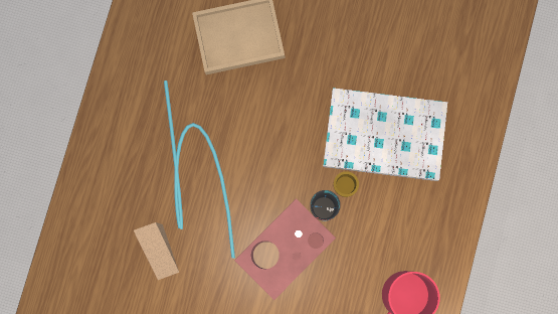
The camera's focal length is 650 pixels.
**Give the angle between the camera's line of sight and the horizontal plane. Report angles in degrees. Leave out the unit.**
81

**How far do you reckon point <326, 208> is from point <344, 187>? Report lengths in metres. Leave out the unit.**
0.052

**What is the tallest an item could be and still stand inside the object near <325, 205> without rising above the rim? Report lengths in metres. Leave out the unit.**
0.059

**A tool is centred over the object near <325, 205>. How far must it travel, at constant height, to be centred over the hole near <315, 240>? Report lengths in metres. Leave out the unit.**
0.064

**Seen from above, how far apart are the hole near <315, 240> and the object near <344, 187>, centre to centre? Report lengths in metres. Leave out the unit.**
0.118

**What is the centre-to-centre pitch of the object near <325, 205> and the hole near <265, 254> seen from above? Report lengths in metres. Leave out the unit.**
0.136

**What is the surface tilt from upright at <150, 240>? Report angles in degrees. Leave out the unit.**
58

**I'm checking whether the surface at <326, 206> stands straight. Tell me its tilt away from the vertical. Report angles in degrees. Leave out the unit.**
90

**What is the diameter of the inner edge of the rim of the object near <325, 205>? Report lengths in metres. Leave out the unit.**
0.051

